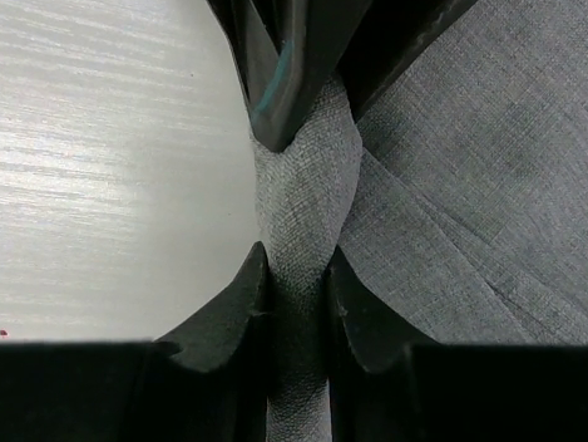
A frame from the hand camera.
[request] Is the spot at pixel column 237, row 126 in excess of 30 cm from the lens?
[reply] No
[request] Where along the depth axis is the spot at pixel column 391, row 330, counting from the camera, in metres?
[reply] 0.088 m from the camera.
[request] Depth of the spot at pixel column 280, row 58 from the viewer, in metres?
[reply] 0.100 m from the camera.
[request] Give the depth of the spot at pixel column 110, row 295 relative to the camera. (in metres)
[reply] I'd estimate 0.154 m.
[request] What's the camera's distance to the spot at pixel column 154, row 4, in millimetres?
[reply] Estimated at 136 mm.
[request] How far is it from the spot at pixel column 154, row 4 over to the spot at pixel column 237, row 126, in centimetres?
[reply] The distance is about 4.1 cm.
